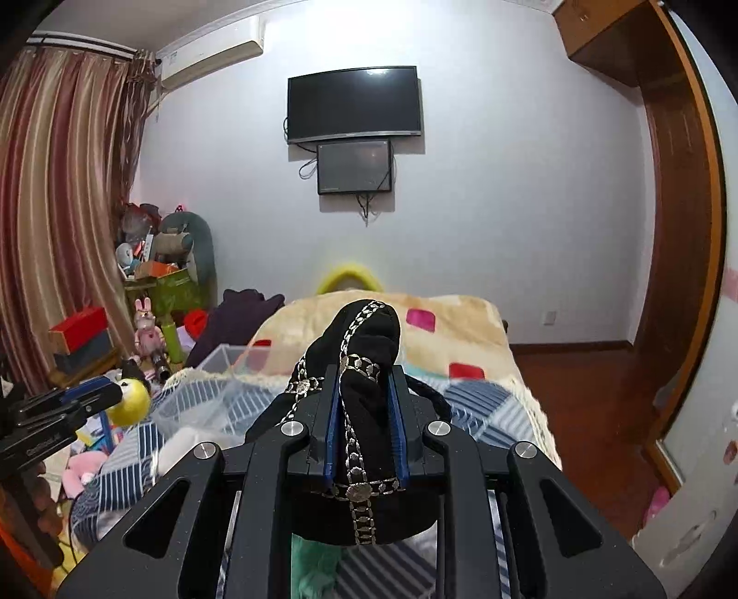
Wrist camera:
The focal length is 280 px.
| the black cap z distance from camera | 0.3 feet. |
| depth order the spot at pixel (502, 277) vs the spot at pixel (209, 393) - farther | The spot at pixel (502, 277). |
